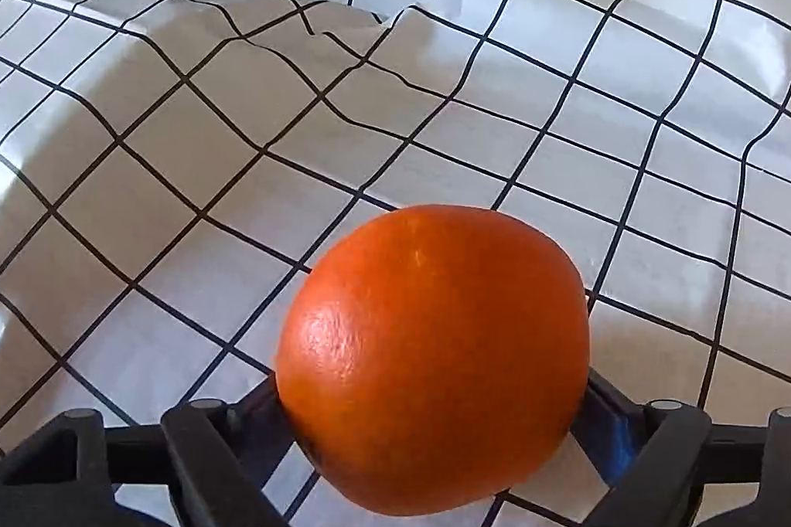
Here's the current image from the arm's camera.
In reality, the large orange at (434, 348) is 6 cm wide.
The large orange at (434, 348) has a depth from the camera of 10 cm.
